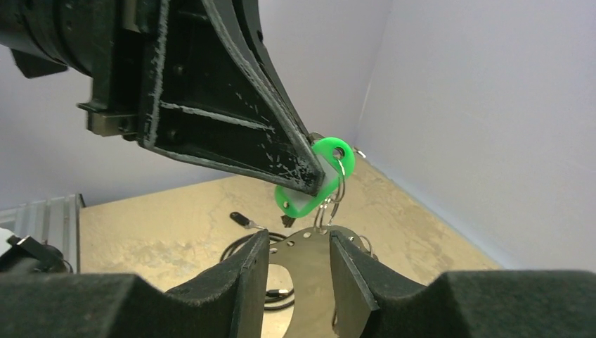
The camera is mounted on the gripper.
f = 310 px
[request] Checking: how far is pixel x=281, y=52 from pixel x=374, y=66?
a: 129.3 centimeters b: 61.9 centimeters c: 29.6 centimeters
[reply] c: 29.6 centimeters
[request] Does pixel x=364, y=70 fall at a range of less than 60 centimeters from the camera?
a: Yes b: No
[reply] b: No
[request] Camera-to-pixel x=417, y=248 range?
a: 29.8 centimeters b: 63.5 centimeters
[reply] b: 63.5 centimeters
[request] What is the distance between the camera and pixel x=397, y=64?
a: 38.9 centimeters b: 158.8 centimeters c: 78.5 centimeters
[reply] c: 78.5 centimeters
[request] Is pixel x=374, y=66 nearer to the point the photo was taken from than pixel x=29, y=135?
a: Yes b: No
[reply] b: No
